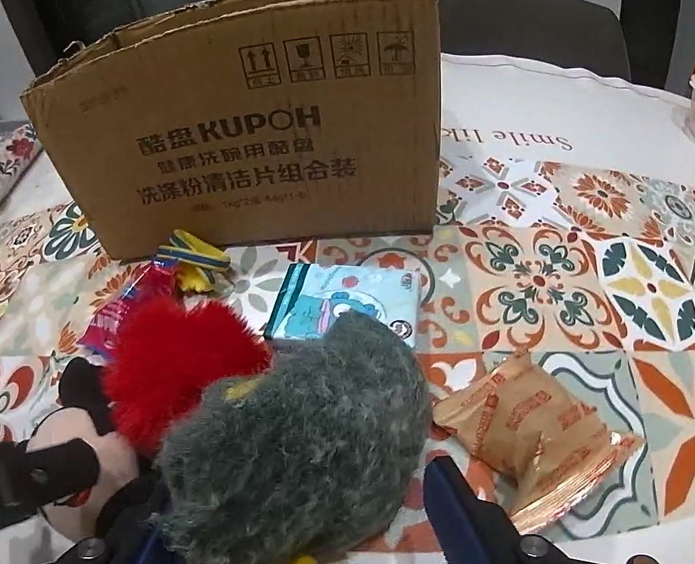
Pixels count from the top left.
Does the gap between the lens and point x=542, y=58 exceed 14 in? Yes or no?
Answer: yes
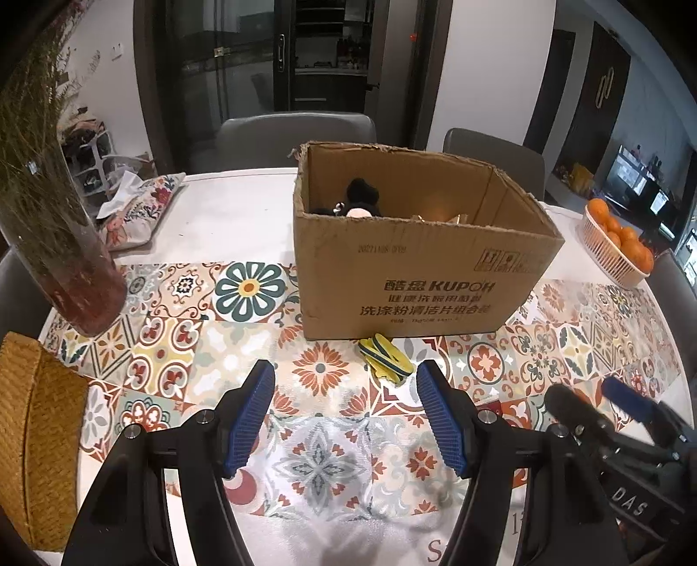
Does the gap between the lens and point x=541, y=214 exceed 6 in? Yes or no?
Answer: yes
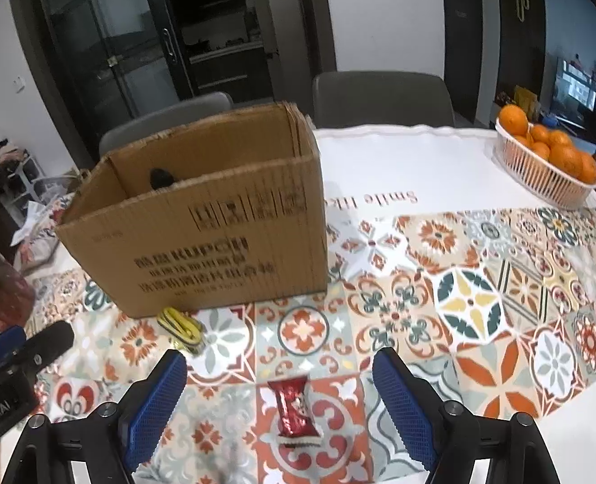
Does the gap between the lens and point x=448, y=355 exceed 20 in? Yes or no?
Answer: no
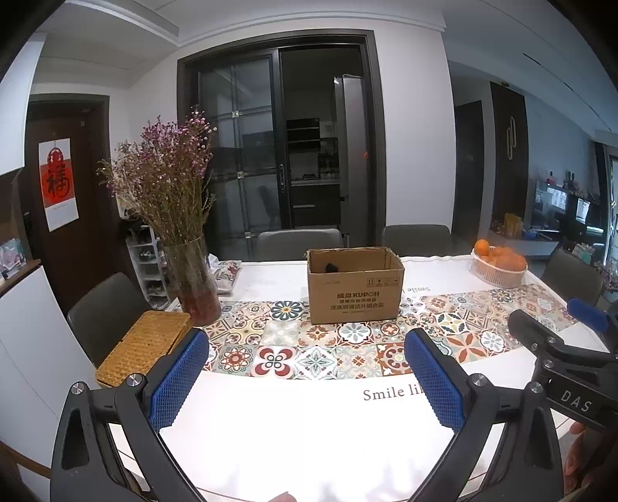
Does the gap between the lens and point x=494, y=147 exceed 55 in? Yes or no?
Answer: yes
